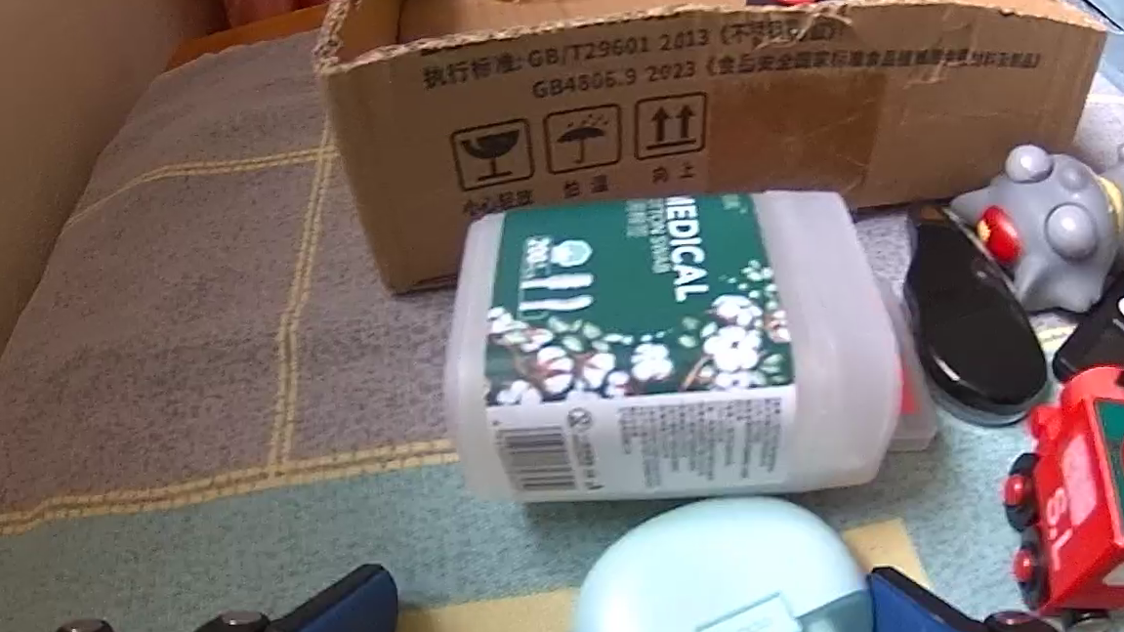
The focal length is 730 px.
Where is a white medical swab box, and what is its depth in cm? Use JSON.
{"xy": [659, 351], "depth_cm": 12.6}
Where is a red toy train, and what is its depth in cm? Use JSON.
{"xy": [1113, 502], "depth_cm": 11.2}
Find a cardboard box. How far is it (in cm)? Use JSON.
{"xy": [688, 67], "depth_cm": 17.3}
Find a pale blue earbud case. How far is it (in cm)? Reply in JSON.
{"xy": [723, 624], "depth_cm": 12.7}
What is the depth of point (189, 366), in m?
0.190
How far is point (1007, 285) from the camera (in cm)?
20.2
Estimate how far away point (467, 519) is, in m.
0.165
